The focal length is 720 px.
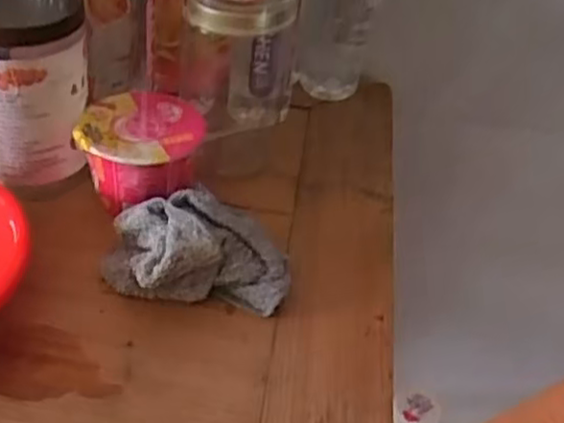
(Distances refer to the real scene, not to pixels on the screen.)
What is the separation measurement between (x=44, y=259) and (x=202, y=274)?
0.12 meters

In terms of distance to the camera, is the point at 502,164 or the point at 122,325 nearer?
the point at 122,325

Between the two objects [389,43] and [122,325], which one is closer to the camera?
[122,325]

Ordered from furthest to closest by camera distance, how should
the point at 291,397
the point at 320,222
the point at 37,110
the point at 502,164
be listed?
the point at 502,164
the point at 320,222
the point at 37,110
the point at 291,397

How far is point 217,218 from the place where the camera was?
52.4 cm

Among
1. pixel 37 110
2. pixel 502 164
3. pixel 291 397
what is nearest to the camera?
pixel 291 397

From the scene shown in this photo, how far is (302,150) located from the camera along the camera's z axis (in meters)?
0.68

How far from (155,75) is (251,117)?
0.349 ft

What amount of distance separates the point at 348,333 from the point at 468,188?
1.347ft

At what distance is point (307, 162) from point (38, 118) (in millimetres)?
245

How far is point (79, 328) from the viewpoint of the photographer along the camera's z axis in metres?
0.48

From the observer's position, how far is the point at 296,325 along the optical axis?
19.96 inches

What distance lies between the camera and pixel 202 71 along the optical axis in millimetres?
723

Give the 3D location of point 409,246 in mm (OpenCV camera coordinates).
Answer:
(154, 44, 912)

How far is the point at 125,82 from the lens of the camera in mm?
689

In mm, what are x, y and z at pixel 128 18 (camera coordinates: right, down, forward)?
(-135, -168, 633)

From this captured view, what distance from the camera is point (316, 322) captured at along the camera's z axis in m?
0.51

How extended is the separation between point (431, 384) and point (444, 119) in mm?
437

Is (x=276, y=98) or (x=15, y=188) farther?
(x=276, y=98)

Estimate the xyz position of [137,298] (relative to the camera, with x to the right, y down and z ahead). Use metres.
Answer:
(-0.102, 0.062, 0.502)

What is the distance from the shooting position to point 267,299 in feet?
1.65

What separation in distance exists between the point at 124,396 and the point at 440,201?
532mm

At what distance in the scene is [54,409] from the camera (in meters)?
0.42
